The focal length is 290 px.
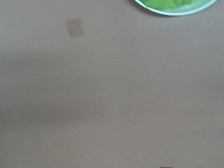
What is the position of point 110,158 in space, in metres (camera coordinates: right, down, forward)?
(-0.002, 0.133, 0.532)

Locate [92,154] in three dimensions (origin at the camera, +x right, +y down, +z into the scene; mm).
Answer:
(-36, 126, 529)

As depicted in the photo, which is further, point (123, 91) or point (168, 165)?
point (168, 165)

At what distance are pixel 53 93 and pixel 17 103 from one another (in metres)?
0.066

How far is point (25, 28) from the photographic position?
477 mm

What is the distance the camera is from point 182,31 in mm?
486

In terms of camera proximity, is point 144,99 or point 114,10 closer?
point 114,10

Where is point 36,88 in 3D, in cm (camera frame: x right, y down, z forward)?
(-13.1, 0.7, 49.9)

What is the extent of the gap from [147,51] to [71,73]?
5.32 inches

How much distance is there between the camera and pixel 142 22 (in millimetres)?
481

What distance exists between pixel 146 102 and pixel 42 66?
191 millimetres

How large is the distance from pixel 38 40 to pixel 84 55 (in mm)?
82

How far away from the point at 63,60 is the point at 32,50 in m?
0.055

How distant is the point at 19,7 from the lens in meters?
0.469

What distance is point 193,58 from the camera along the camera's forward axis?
0.496 meters

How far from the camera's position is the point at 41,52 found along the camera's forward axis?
48.6 centimetres

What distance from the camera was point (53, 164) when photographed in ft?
1.744

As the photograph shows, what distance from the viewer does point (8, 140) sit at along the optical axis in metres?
0.518

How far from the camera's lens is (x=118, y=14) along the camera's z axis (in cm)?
47.7

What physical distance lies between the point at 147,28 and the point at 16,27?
0.722 ft

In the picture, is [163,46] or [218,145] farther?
[218,145]
